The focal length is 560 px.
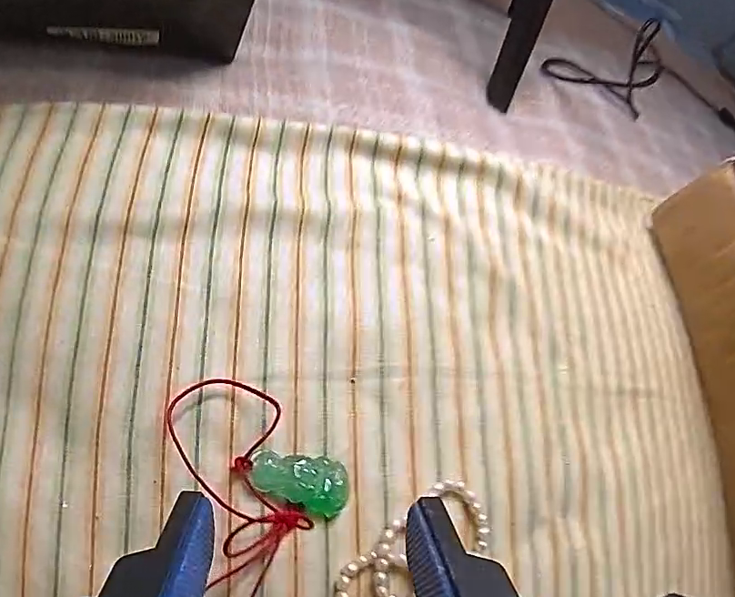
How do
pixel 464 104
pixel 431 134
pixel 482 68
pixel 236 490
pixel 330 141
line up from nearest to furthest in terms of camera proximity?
pixel 236 490 < pixel 330 141 < pixel 431 134 < pixel 464 104 < pixel 482 68

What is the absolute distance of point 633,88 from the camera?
14.58 inches

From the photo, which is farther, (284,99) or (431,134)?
(431,134)

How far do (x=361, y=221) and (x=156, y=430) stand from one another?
102mm

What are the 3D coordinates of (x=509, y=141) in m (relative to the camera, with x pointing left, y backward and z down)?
(-0.071, -0.267, -0.079)

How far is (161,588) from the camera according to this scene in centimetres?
7.7

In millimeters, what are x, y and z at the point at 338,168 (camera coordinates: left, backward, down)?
(10, -207, -49)

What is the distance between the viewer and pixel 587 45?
373 millimetres

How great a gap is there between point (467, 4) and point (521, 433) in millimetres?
276

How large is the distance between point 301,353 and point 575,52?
1.046 ft

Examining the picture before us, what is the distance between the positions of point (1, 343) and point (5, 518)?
50 mm

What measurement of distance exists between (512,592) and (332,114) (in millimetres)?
194

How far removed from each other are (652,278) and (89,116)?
264mm

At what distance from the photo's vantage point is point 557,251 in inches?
9.30

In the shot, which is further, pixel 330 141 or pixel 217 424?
pixel 330 141

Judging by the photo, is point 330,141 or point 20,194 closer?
point 20,194

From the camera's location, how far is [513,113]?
0.931 feet

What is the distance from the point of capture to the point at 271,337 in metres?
0.17

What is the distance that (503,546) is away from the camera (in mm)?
167

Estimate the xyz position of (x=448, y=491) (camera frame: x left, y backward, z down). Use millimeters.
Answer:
(-27, -169, 60)

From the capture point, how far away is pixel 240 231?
0.18m

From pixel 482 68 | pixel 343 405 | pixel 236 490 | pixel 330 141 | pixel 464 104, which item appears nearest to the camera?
pixel 236 490

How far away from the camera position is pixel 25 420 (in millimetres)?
129
